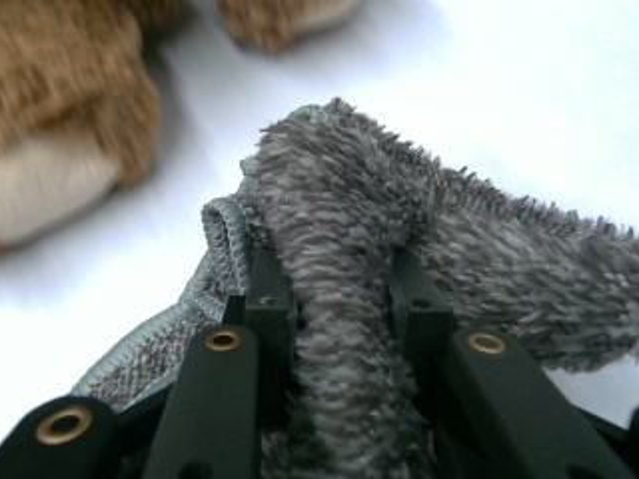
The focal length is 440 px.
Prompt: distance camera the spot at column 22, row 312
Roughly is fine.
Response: around 14 centimeters

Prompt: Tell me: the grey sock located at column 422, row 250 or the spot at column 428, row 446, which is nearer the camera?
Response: the spot at column 428, row 446

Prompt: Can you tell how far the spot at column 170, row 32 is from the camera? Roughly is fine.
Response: around 21 centimeters

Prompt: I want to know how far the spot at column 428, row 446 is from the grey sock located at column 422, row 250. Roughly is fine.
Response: around 4 centimeters

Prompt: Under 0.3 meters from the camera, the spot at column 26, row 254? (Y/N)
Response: Y

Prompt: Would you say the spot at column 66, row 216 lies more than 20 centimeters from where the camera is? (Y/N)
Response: N

